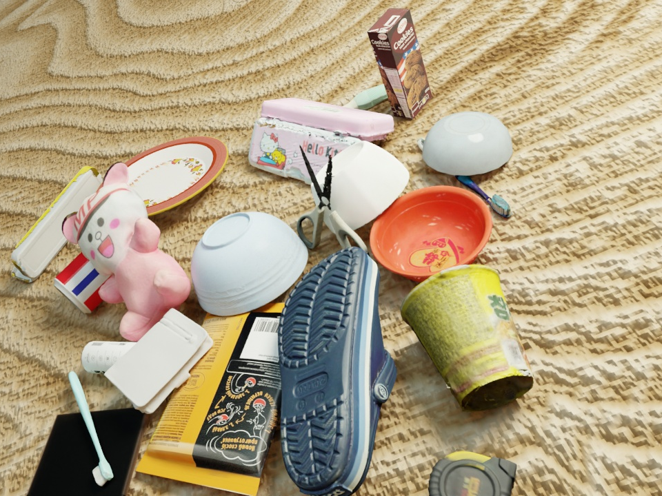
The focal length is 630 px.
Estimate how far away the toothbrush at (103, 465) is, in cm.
74.0
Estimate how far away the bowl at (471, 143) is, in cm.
77.2
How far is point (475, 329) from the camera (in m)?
0.529
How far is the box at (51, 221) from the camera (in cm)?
103.9
